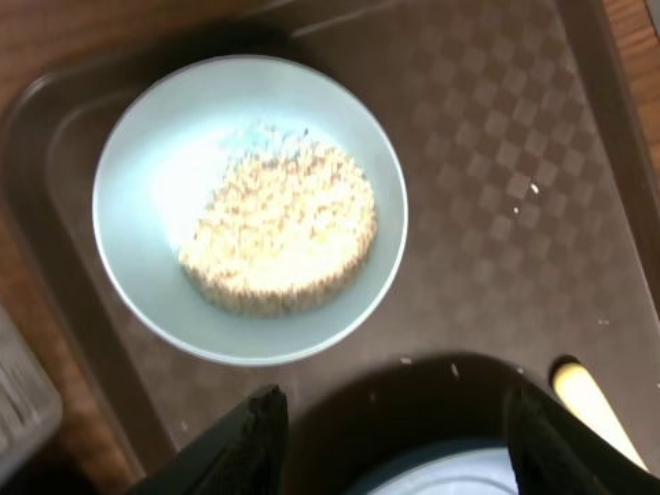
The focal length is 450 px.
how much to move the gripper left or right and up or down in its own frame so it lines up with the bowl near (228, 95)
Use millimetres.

left 69 mm and up 48 mm

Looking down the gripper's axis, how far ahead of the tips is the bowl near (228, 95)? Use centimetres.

13 cm

